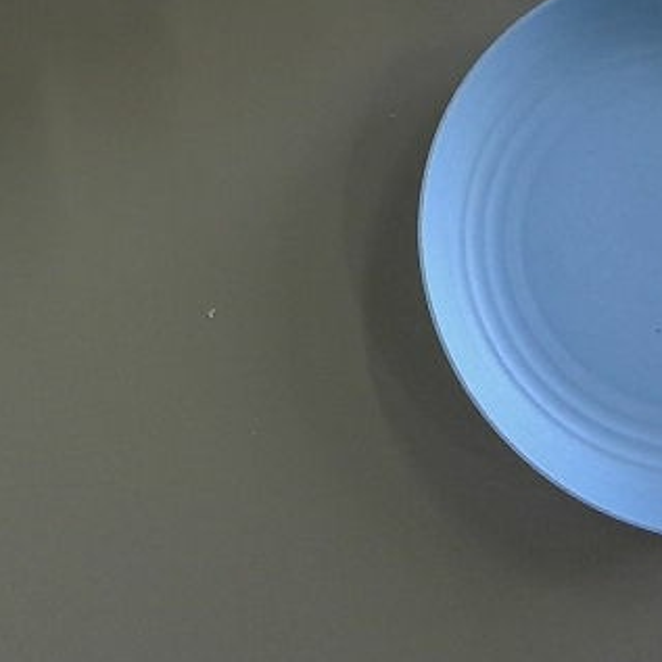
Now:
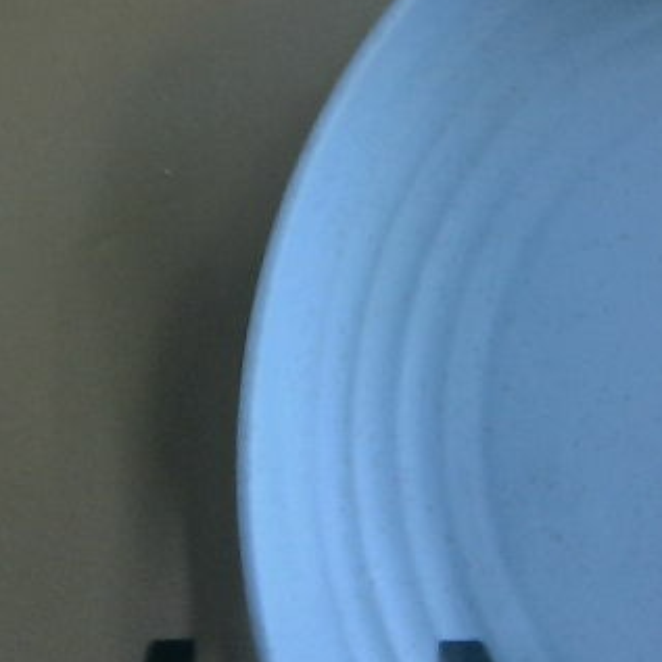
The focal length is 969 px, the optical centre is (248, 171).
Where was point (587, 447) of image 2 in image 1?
[568, 240]
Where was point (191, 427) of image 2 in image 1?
[398, 219]
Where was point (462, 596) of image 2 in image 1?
[508, 293]
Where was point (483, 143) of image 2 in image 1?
[529, 109]
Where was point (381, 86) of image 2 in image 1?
[482, 81]
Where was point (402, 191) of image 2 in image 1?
[491, 126]
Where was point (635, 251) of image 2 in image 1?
[597, 160]
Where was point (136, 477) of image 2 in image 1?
[375, 237]
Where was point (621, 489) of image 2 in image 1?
[582, 259]
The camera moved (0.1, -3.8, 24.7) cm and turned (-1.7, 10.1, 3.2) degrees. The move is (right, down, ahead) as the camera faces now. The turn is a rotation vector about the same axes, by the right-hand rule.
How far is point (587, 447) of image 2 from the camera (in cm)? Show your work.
In image 1: (568, 240)
Lens distortion: small
Corrected for the turn = (568, 240) rotated by (1.7, -10.1, -3.2) degrees = (389, 196)
Parallax in y = 196 - 447 = -251 px
Pixels from centre = 196 - 171 = 25 px
Depth = (focal length × move down - pixels from centre × move ahead) / parallax = (969 × (-3.8) - 25 × 24.7) / (-251) = (-3682.2 - 617.5) / (-251) = -4299.7 / (-251) = 17.1 cm
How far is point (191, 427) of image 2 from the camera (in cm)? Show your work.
In image 1: (398, 219)
Lens distortion: small
Corrected for the turn = (398, 219) rotated by (1.7, -10.1, -3.2) degrees = (228, 186)
Parallax in y = 186 - 427 = -241 px
Pixels from centre = 186 - 171 = 15 px
Depth = (focal length × move down - pixels from centre × move ahead) / parallax = (969 × (-3.8) - 15 × 24.7) / (-241) = (-3682.2 - 370.5) / (-241) = -4052.7 / (-241) = 16.8 cm
